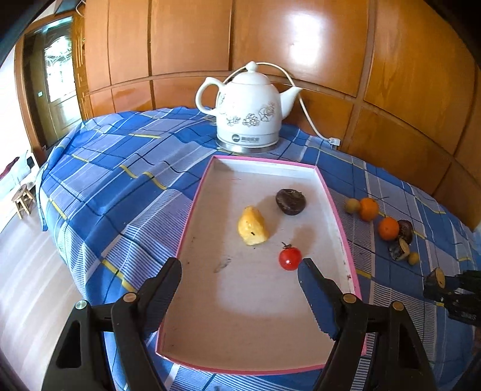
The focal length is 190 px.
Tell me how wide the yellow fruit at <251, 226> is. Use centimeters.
I'd put it at 3.3 cm.
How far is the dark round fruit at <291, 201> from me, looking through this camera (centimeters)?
I'd say 24.5 cm.
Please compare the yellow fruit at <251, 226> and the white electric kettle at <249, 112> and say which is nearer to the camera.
Going with the yellow fruit.
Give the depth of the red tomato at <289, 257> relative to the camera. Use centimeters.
The red tomato at <289, 257> sits about 18.4 cm away.
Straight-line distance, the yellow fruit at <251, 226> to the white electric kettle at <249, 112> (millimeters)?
Roughly 238 mm in a straight line.
